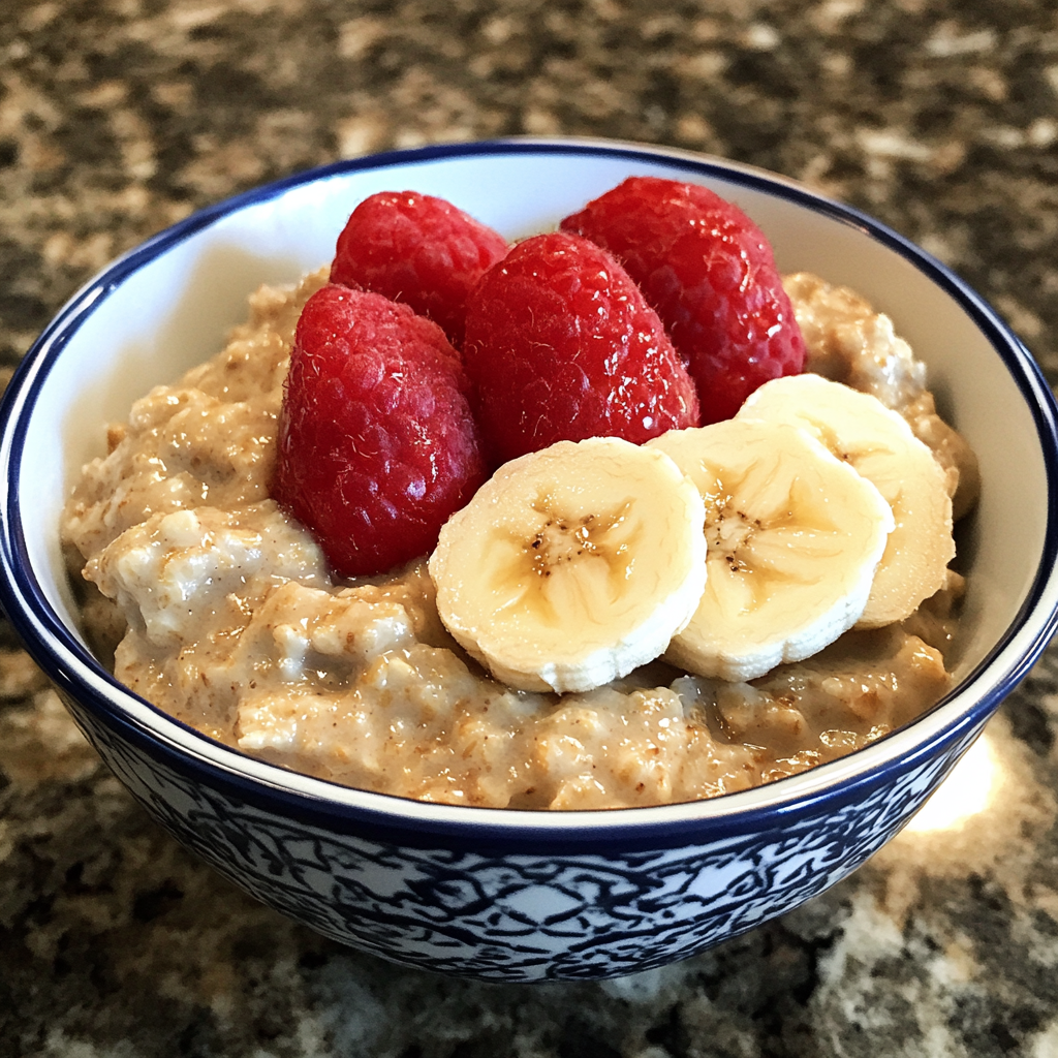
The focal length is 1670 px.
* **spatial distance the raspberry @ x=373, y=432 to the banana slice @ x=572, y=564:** 0.026 m
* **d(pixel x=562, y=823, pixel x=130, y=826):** 0.070 m
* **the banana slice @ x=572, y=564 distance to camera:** 0.168 m
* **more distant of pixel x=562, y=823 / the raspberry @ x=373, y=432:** the raspberry @ x=373, y=432
